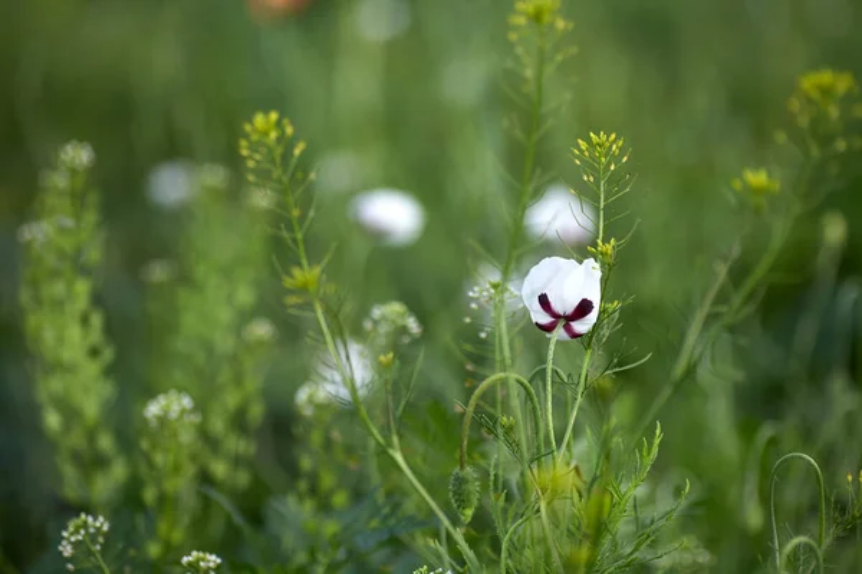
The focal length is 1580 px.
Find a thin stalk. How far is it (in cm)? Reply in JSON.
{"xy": [359, 403], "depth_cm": 60.2}
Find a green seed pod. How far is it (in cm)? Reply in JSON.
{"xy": [464, 492], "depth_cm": 57.4}
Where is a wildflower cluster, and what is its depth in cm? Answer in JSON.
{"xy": [72, 332], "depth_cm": 78.0}
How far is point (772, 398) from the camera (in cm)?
106.7
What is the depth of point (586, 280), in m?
0.563
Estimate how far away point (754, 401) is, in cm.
104.9
